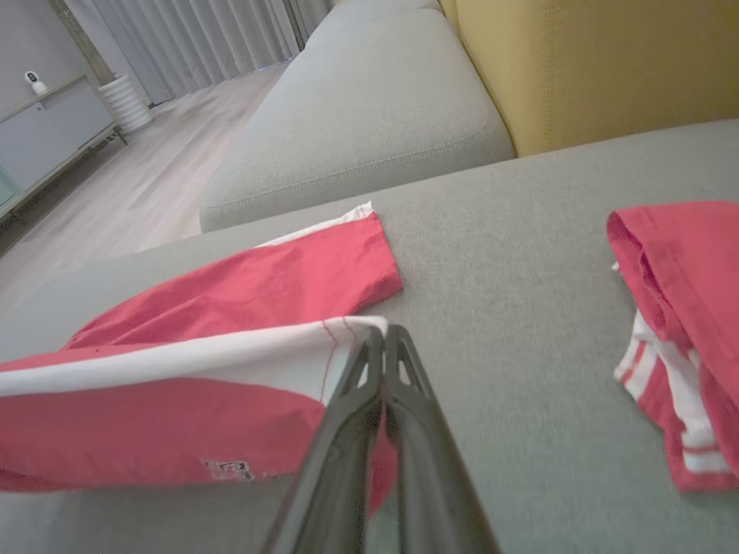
What's the distance to the garment seen at <210, 355> from the camera position? Use mm. Digits only.
Answer: 129
Checking: how far is the yellow back cushion seen at <618, 61> from the garment seen at <210, 355>? Use mm. Digits only.
Answer: 535
is point <111, 59> more distant from the lens than the yellow back cushion seen at <618, 61>
Reply YES or NO.
Answer: YES
Please report the distance between the lens and point <145, 58>. Use mm. Digits only.
Answer: 3592
